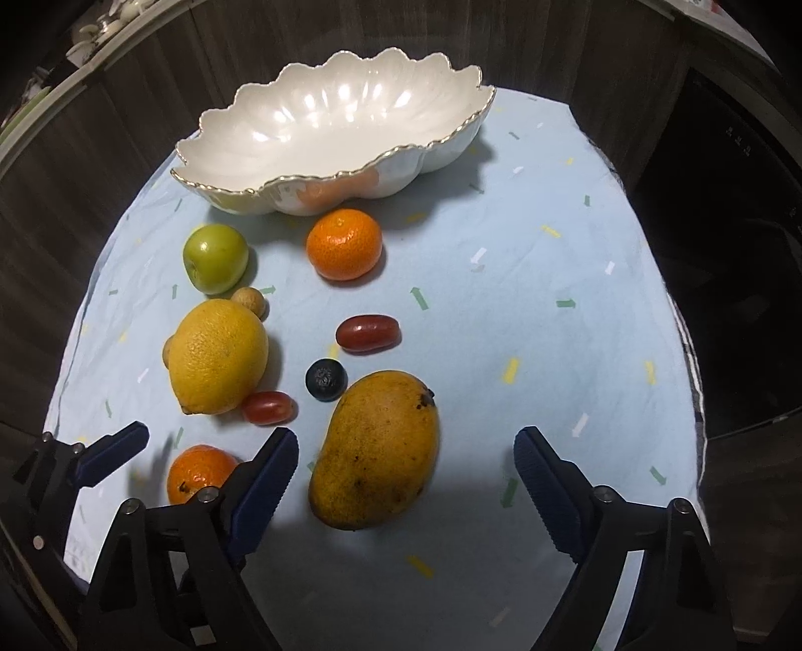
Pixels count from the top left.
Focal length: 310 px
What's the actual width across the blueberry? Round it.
2 centimetres.
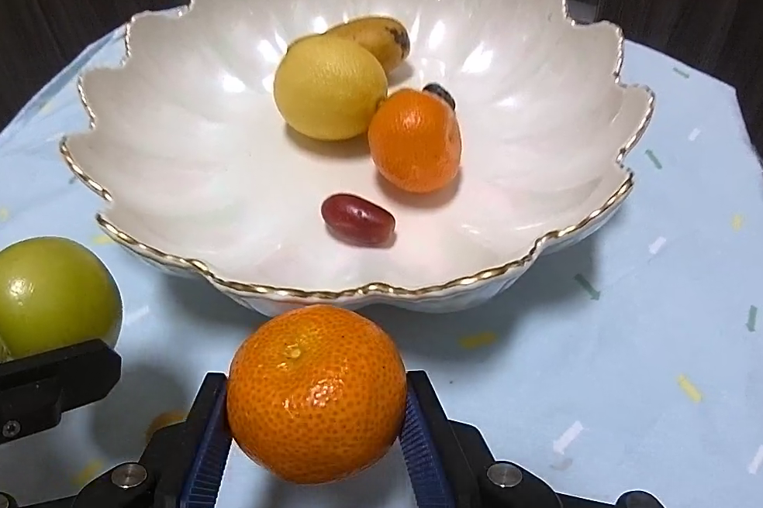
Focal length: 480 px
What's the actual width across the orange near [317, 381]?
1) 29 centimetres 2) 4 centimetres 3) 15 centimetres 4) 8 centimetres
2) 4 centimetres
